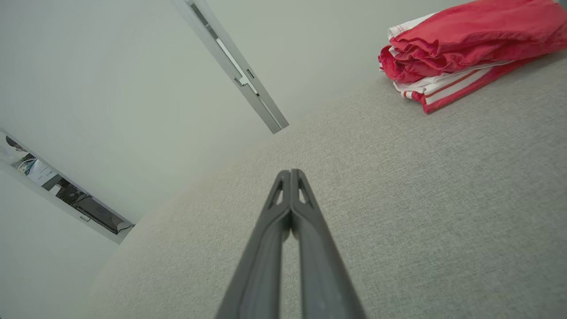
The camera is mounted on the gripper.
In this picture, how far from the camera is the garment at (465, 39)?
22.6 centimetres from the camera.
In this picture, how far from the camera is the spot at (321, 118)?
43.6 centimetres from the camera.
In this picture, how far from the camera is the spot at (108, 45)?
70.9 centimetres from the camera.
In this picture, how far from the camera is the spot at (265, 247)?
6.7 centimetres from the camera.
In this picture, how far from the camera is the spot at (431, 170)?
21.4 centimetres from the camera.
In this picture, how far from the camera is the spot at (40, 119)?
86.6 centimetres from the camera.
